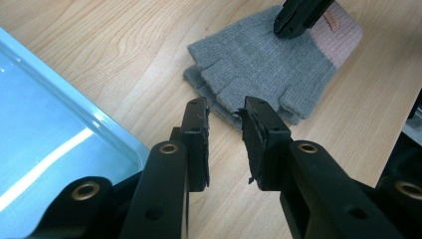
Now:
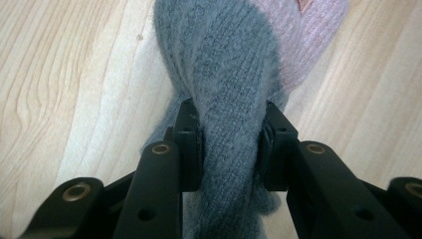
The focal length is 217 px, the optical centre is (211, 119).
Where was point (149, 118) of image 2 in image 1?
hidden
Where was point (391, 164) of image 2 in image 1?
[340, 137]
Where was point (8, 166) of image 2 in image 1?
[101, 74]
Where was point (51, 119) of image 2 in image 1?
[139, 54]
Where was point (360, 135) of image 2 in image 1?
[324, 116]
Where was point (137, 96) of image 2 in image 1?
hidden
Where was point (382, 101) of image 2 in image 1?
[337, 101]
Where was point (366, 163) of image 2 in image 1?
[326, 133]
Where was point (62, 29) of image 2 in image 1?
[161, 11]
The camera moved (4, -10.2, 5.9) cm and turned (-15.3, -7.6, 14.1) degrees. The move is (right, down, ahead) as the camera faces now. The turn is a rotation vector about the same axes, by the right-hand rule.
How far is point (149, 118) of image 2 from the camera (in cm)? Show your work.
Same point in image 1: hidden, so can't triangulate
Estimated depth: about 13.8 cm
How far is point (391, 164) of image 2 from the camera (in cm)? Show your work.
Same point in image 1: (340, 137)
Lens distortion: small
Corrected for the turn = (340, 137) rotated by (15.3, 7.6, -14.1) degrees = (381, 37)
Parallax in y = 37 - 164 = -127 px
Pixels from centre = 37 - 119 = -82 px
Depth = (focal length * move down - pixels from centre * move ahead) / parallax = (217 * (-10.2) - (-82) * 5.9) / (-127) = (-2213.4 - (-483.8)) / (-127) = -1729.6 / (-127) = 13.6 cm
